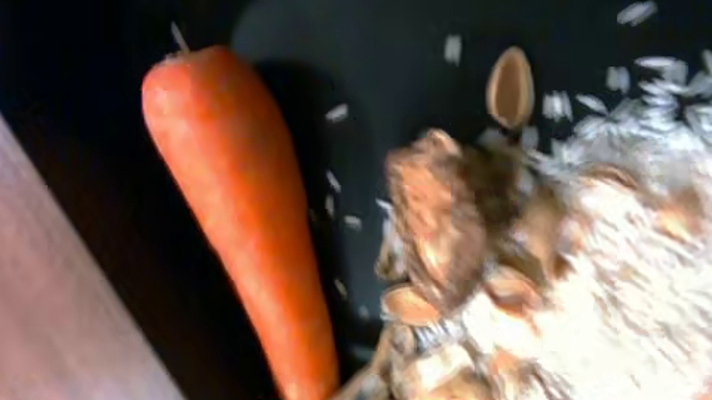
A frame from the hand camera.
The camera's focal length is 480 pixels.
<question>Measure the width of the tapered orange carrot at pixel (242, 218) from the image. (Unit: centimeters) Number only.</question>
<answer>2.9</answer>
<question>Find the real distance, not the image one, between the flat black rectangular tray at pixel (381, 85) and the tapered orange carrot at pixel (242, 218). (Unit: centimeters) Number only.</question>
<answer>5.4</answer>
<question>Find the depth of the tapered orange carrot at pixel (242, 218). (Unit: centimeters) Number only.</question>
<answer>12.8</answer>
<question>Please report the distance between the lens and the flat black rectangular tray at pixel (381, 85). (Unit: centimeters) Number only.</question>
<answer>13.7</answer>
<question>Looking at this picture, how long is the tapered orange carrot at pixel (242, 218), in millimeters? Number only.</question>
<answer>102</answer>
